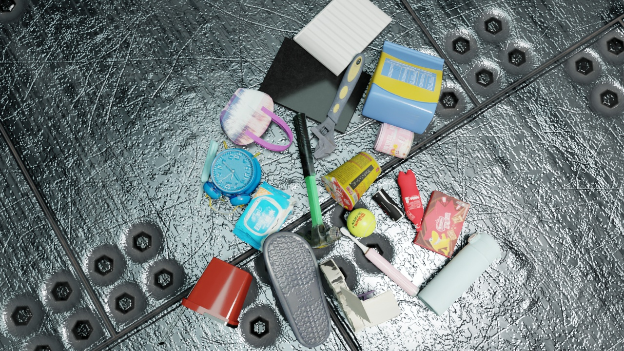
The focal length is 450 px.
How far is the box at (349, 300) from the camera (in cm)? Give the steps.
Edge pixels: (332, 259), (368, 327)
Actual size parallel to the image plane ≈ 15.9 cm
Size in the image = √((368 - 332)² + (327 - 259)²) = 77 px
Distance from the camera = focal length × actual size / size in the image = 450 × 15.9 / 77 = 92.9 cm
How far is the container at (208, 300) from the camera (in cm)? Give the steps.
Edge pixels: (159, 344), (250, 273)
Actual size parallel to the image plane ≈ 24.1 cm
Size in the image = √((250 - 159)² + (344 - 273)²) = 115 px
Distance from the camera = focal length × actual size / size in the image = 450 × 24.1 / 115 = 94.3 cm
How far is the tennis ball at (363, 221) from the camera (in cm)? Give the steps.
Edge pixels: (346, 223), (376, 223)
Actual size parallel to the image plane ≈ 6.7 cm
Size in the image = 376 - 346 = 30 px
Distance from the camera = focal length × actual size / size in the image = 450 × 6.7 / 30 = 100.5 cm
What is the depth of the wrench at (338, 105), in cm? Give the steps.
Edge pixels: (356, 54), (320, 158)
Actual size parallel to the image plane ≈ 25.9 cm
Size in the image = √((356 - 320)² + (158 - 54)²) = 110 px
Distance from the camera = focal length × actual size / size in the image = 450 × 25.9 / 110 = 106.0 cm
